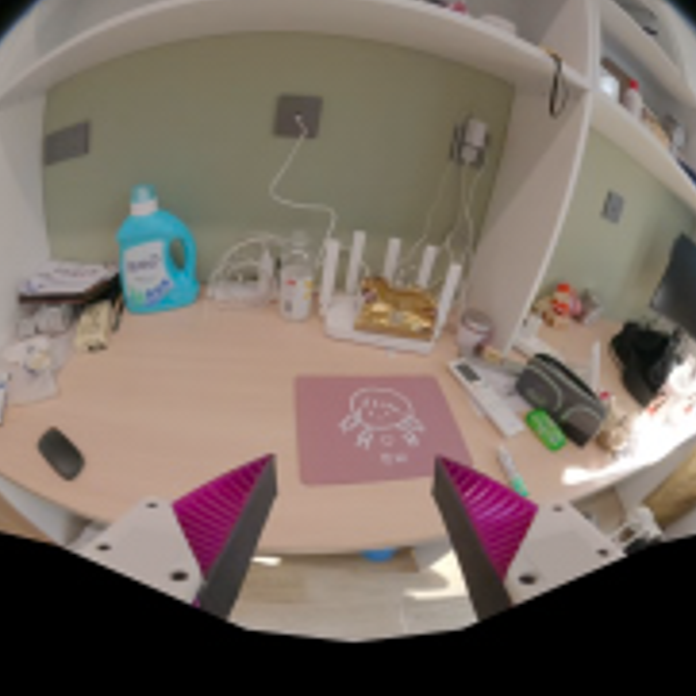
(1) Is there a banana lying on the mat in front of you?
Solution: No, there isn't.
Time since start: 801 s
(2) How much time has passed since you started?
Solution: 801 seconds have passed since the start.
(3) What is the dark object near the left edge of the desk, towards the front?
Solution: It looks like a dark computer mouse.
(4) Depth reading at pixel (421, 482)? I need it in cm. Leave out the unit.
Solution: 44.4
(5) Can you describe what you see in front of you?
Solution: I see a light wooden desk against a green wall, with white shelving around it. Various things are spread over it, including a blue jug with a handle, a white router with several antennas, a pinkish mat with a line drawing and a dark pouch. My two gripper fingers, with magenta ridged parts, reach in from the bottom of the view.
